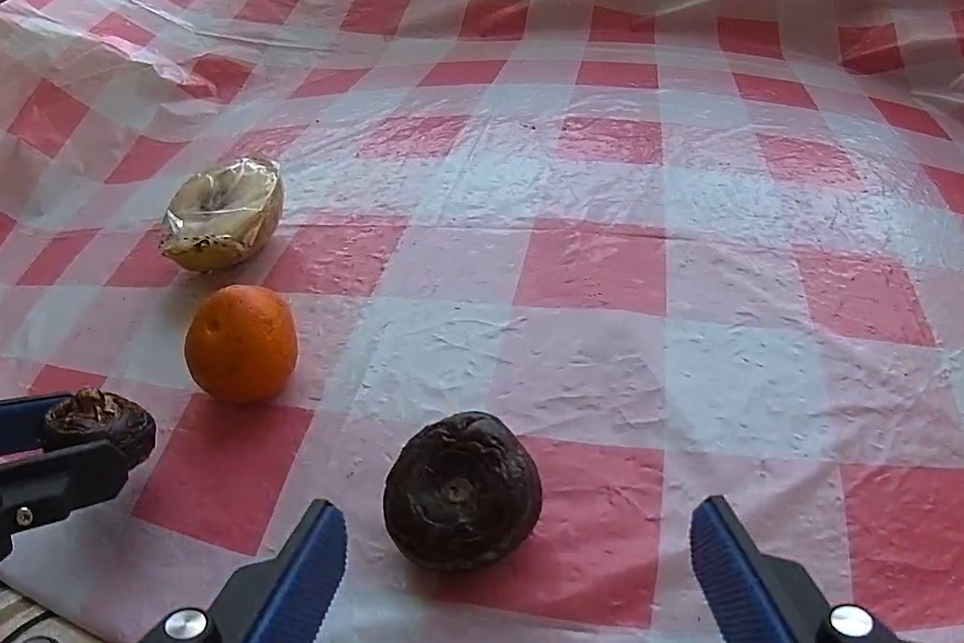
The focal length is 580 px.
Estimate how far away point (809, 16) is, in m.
0.399
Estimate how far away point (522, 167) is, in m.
0.281
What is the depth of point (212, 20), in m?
0.426
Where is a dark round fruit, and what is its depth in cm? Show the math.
Position in the image: (463, 496)
Edges: (414, 436), (504, 556)
Size in pixels = sqrt((504 - 414)^2 + (556 - 436)^2) = 150 px
True size: about 3.9 cm
Depth = focal length * true size / size in pixels = 580 * 3.9 / 150 = 15.1 cm
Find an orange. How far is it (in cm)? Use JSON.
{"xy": [240, 340], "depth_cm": 17.1}
